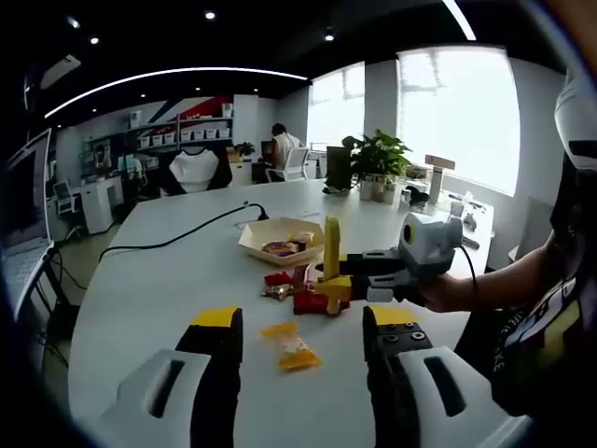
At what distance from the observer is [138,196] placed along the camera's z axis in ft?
9.356

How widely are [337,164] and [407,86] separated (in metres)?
2.094

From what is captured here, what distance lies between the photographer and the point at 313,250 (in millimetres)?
399

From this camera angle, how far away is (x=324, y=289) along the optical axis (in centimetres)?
23.0

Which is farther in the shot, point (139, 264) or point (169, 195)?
point (169, 195)

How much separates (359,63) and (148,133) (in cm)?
482.9

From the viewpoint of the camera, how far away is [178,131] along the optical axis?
11.485 feet

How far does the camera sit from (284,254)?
403mm

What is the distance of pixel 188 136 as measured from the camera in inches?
147.68

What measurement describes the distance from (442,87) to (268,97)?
4.384 metres

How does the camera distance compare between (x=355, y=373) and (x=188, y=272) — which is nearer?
(x=355, y=373)

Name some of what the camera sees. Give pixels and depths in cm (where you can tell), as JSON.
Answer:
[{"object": "orange wrapped candy", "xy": [291, 343], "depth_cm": 20.0}, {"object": "large white table", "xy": [168, 280], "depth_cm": 30.4}, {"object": "black cable", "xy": [177, 238]}]

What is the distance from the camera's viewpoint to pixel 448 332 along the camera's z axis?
0.207 metres

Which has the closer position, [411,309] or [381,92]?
[411,309]

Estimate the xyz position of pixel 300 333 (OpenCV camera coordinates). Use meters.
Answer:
(-0.004, 0.152, 0.236)

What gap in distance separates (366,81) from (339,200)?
2.738 meters

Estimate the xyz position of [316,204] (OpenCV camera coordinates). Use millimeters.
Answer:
(53, -69, 808)

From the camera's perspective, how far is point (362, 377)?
0.553ft
